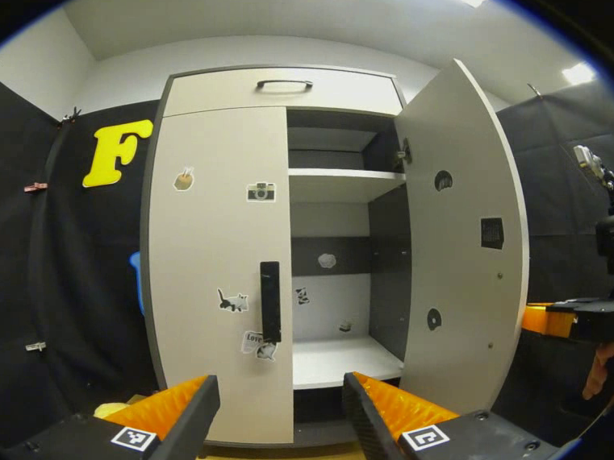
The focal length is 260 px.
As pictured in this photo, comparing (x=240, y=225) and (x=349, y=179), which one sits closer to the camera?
(x=240, y=225)

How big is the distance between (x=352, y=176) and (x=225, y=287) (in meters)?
0.342

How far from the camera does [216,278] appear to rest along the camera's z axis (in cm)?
41.0

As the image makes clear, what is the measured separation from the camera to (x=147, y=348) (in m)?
0.704

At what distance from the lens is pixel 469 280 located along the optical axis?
297mm

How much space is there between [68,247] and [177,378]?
2.472 feet

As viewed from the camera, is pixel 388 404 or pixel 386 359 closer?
pixel 388 404

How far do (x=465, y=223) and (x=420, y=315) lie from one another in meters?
0.216

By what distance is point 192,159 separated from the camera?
0.432 metres

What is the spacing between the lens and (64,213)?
665 mm

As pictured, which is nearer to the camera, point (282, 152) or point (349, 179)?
point (282, 152)

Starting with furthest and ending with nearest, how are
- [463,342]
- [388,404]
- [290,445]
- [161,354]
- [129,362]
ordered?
[129,362] → [290,445] → [161,354] → [463,342] → [388,404]

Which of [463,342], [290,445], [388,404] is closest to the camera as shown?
[388,404]

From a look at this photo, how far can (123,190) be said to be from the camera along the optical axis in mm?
753

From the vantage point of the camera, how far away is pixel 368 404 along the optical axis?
0.305ft

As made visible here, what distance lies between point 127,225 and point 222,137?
0.574 meters

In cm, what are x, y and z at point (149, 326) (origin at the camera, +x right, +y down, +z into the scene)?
(-28.8, 19.6, 37.8)

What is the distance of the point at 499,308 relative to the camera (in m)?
0.231

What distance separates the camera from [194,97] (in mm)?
458

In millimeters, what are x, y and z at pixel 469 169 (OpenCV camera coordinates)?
(220, -99, 292)

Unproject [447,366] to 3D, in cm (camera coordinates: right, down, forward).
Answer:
(22.7, 22.9, 30.4)

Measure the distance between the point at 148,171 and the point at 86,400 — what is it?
116.6 centimetres

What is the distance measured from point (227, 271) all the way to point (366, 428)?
37.3 cm
